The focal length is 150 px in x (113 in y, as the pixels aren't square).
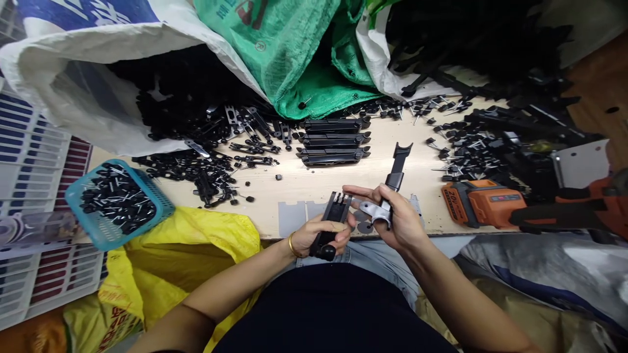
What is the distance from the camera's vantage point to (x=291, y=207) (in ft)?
1.205

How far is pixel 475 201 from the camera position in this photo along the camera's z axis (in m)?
0.272

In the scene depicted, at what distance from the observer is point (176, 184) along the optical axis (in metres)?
0.415

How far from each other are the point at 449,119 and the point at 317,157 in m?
0.330

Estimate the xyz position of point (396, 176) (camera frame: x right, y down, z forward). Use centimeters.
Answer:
(11.8, -0.5, 21.4)

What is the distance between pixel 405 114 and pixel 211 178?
0.524 metres

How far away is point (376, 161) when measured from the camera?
0.365m

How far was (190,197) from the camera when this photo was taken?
403mm

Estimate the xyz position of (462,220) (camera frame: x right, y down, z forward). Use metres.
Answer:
(0.290, 0.105, 0.298)

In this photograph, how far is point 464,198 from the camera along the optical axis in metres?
0.290

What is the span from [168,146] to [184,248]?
1.384 ft

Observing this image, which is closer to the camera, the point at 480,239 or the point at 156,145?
the point at 156,145

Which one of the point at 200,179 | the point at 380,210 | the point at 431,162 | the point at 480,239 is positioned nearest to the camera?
the point at 380,210

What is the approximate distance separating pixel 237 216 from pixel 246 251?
0.100 m

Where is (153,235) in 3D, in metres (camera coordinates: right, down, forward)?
(-0.403, 0.190, 0.390)

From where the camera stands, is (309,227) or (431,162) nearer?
(309,227)

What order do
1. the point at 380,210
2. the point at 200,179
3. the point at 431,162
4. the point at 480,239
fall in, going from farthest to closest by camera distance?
the point at 480,239 > the point at 200,179 > the point at 431,162 > the point at 380,210

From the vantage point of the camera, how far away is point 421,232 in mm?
179

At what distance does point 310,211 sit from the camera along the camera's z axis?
0.360m

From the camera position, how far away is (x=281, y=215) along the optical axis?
36.7cm

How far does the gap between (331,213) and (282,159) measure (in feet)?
0.737

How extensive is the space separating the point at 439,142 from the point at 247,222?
504 millimetres
